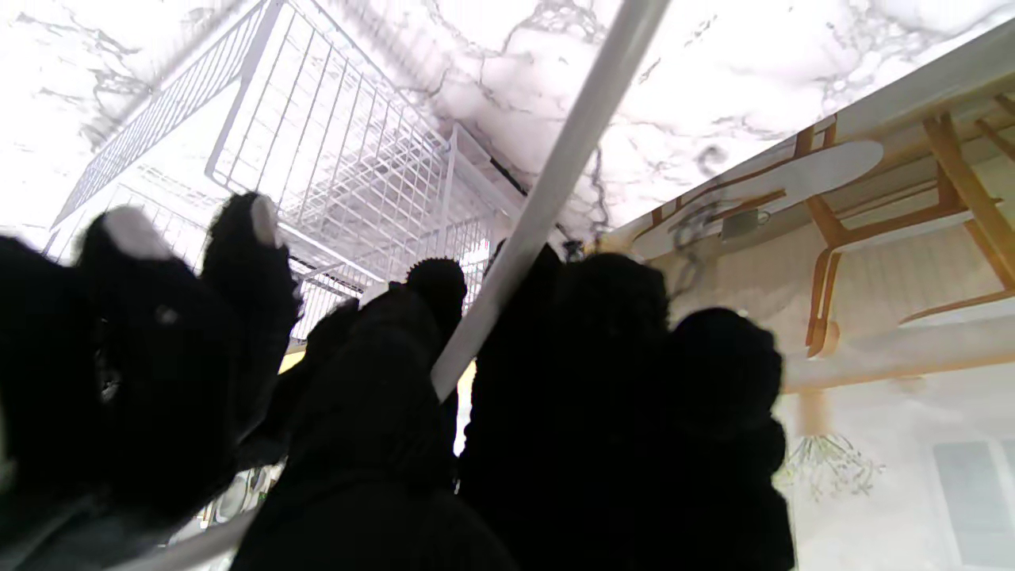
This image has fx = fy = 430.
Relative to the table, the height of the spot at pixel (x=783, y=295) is 0.03 m.
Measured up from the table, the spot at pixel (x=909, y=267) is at 0.04 m.
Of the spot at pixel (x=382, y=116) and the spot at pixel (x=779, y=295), the spot at pixel (x=779, y=295) is higher.
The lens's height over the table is 0.28 m.
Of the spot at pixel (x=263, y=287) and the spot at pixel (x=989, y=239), the spot at pixel (x=989, y=239) is lower.
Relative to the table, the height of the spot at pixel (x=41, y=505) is 0.29 m.
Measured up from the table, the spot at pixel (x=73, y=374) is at 0.27 m.
